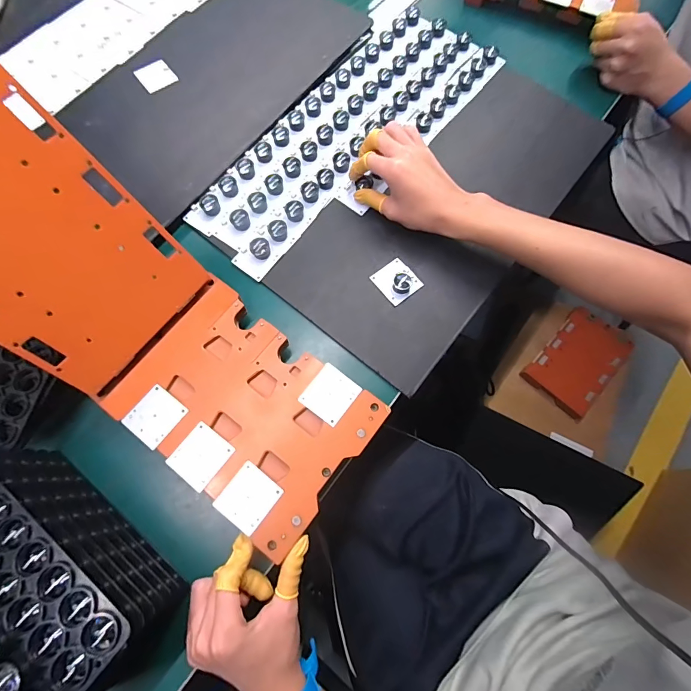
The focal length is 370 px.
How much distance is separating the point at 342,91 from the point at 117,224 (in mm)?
374

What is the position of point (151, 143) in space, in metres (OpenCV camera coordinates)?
(-0.251, -0.262, 0.483)

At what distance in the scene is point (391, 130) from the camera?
417 mm

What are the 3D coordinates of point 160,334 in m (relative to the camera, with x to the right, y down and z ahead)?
(-0.191, -0.011, 0.383)

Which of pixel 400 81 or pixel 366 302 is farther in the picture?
pixel 400 81

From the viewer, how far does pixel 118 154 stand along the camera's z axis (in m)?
0.47

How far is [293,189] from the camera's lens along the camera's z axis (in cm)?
47.3

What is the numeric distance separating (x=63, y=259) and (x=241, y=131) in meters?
0.30

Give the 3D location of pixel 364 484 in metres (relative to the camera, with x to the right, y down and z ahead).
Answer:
(0.025, 0.175, 0.470)

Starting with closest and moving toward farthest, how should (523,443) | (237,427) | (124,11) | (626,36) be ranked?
(237,427)
(626,36)
(124,11)
(523,443)

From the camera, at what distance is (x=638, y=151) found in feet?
2.21

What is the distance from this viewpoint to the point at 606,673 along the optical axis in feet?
1.00

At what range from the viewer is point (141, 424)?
1.163ft

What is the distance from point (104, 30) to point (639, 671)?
3.054ft

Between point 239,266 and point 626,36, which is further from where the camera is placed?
point 626,36

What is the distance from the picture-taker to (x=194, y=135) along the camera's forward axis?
49.1 centimetres

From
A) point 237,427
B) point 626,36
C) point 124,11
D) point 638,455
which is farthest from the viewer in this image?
point 638,455

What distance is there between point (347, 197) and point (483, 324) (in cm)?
65.7

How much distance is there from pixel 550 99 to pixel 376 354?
0.47m

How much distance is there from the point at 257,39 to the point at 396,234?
1.188 feet

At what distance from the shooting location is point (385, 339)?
419 mm

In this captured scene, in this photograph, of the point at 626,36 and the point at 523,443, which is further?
the point at 523,443

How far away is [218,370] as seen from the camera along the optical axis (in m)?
0.37
